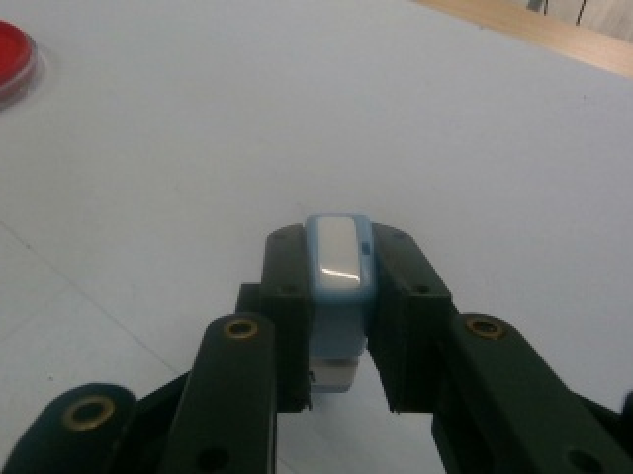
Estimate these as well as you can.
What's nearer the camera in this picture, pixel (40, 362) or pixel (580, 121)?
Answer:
Pixel (40, 362)
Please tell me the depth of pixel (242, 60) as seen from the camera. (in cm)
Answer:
25.6 cm
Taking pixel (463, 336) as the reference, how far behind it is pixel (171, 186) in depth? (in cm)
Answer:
12.1 cm
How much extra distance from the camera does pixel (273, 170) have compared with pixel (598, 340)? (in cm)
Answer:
3.8 cm
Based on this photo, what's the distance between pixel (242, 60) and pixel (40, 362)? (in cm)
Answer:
19.5 cm
